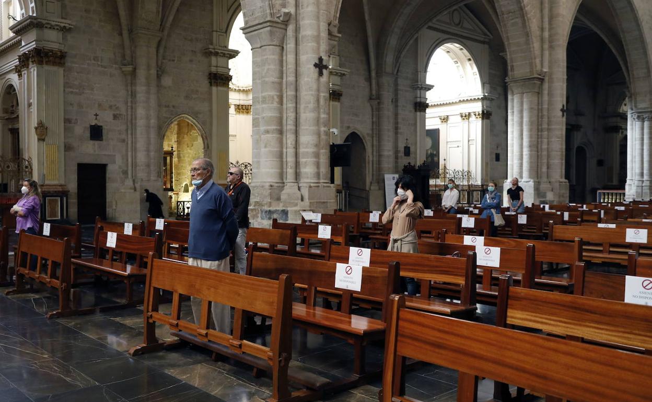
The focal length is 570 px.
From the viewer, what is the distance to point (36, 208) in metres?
9.57

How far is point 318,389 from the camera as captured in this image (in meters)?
4.20

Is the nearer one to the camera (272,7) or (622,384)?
(622,384)

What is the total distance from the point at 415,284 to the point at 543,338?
4700 mm

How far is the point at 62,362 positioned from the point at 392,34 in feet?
77.2

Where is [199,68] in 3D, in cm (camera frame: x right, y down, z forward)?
(-509, -536, 2289)

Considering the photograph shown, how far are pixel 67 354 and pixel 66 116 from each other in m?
16.5

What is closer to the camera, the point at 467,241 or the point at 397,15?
the point at 467,241

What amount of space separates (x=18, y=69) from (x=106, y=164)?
4.62 meters

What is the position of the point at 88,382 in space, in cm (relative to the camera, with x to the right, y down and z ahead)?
(-188, 143, 447)

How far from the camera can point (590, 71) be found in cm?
3988

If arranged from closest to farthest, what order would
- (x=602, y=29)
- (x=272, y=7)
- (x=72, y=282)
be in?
(x=72, y=282)
(x=272, y=7)
(x=602, y=29)

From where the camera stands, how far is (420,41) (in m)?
28.5

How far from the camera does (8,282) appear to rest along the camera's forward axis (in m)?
8.88

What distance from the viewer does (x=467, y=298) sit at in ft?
16.5

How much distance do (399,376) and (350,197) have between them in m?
23.9

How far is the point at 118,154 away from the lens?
21.1 m

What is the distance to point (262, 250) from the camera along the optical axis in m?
9.09

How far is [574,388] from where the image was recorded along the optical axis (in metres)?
2.42

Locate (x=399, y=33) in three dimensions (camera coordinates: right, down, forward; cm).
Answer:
(341, -775, 2619)

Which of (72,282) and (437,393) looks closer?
(437,393)

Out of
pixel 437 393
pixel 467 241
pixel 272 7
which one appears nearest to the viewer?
pixel 437 393

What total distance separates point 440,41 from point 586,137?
653 inches
